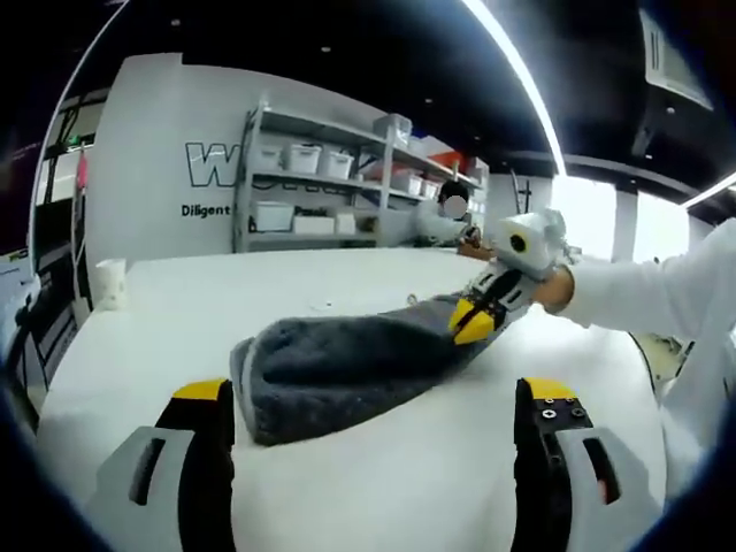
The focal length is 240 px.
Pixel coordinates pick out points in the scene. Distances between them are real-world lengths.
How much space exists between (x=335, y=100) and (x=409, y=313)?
10.312ft

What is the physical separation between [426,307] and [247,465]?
402 millimetres

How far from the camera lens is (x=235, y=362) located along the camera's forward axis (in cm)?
21.9

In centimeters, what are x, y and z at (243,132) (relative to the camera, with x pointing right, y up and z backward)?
(-134.3, 147.6, -194.4)

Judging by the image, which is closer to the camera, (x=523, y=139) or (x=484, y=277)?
(x=484, y=277)

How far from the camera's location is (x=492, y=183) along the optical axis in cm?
531.3

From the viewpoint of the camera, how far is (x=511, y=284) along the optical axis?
0.266 m

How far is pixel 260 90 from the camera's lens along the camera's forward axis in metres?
1.869

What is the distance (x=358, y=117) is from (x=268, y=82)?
52.52 inches

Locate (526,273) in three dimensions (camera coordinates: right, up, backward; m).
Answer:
(0.191, 0.003, -0.262)

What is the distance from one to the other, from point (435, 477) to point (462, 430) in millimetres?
57

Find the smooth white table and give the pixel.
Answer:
(380, 495)

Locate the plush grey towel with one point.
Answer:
(346, 369)

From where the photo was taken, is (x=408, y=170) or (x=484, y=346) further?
(x=408, y=170)

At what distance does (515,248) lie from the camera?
25.5 centimetres

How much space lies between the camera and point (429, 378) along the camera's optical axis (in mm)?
237

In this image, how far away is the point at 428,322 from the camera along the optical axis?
1.273 ft

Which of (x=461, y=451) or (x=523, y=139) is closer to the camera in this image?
(x=461, y=451)

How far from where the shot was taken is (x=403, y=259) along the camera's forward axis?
40.30 inches
